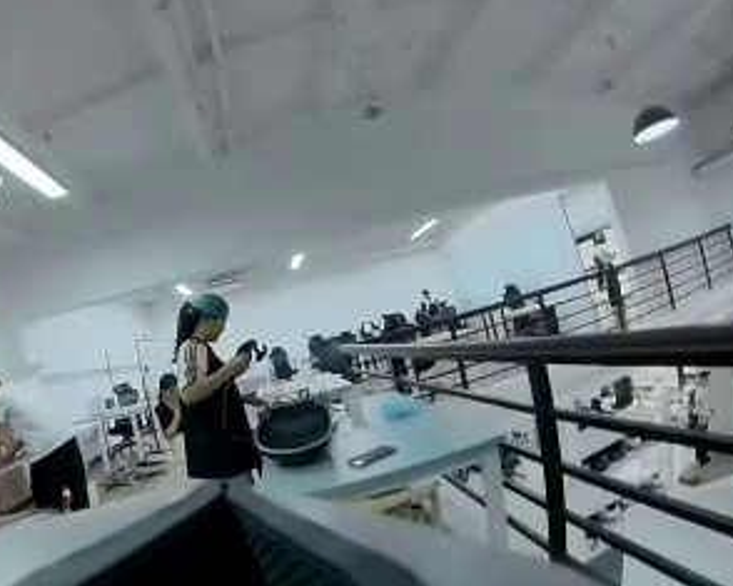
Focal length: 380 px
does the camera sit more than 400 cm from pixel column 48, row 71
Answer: No
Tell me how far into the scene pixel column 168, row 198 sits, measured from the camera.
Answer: 354.5 cm
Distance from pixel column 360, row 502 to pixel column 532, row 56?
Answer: 511.5 cm
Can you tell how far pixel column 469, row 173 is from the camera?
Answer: 452.1 cm
